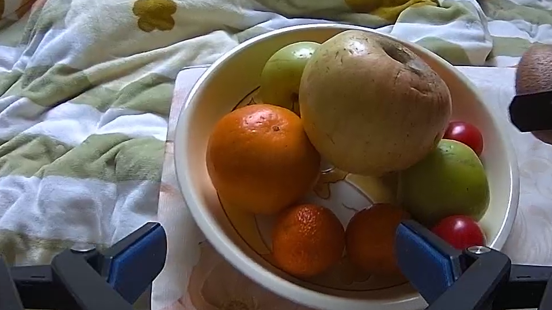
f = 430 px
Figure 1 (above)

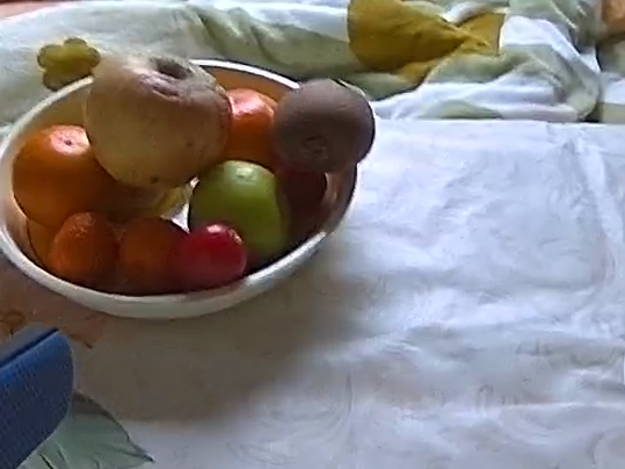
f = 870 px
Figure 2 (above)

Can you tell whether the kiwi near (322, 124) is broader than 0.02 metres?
yep
